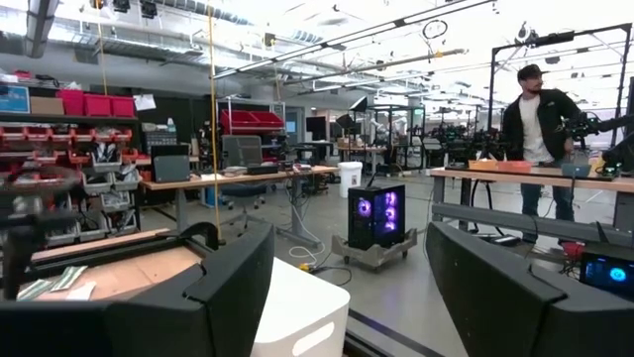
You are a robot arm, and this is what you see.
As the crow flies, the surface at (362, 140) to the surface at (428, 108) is 1.19 m.
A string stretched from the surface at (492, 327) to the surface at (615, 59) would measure 5.49 m.
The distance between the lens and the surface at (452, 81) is 4.91 m.
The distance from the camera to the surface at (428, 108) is 5.00 m.
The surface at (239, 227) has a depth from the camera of 3.24 m.
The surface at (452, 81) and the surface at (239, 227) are 3.86 m apart.
